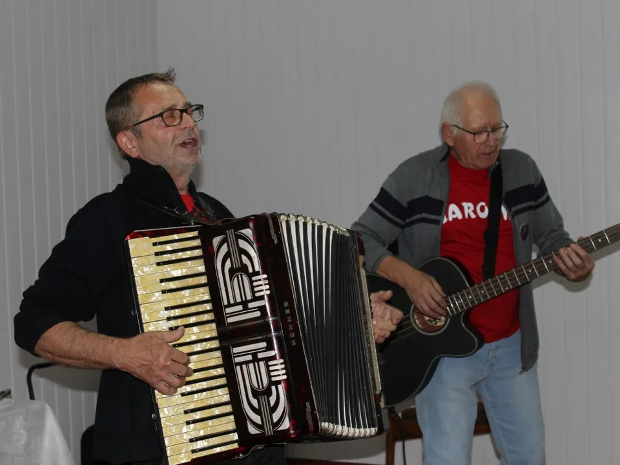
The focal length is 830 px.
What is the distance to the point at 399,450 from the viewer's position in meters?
4.14

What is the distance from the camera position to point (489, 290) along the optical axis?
2.97m

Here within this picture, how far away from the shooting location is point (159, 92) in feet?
6.82

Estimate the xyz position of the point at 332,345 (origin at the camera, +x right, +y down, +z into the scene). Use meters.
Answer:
(0.05, 0.25, 1.86)

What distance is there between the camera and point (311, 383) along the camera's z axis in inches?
67.7

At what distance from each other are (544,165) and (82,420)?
97.6 inches

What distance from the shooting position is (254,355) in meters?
1.70

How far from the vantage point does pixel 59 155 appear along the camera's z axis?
3746 millimetres

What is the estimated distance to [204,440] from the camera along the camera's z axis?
1.65 metres

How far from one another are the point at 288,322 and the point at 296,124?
272 centimetres

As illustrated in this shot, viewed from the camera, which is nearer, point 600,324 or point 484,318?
point 484,318

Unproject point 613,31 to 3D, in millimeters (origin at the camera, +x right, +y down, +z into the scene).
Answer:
(1350, -893, 3703)

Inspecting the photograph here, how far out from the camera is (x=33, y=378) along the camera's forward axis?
11.6ft

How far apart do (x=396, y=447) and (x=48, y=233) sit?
1984mm

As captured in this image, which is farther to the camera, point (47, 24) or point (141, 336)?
point (47, 24)

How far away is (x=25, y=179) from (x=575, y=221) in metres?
2.45

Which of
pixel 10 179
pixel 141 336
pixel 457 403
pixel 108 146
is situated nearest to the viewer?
pixel 141 336

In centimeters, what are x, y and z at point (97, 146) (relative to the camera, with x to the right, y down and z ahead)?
(-105, -42, 408)

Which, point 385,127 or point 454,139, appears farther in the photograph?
point 385,127

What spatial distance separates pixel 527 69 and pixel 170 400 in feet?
9.18

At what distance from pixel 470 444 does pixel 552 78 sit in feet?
5.96

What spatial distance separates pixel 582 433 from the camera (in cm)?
382

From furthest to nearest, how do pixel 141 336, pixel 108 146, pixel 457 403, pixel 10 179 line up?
pixel 108 146, pixel 10 179, pixel 457 403, pixel 141 336
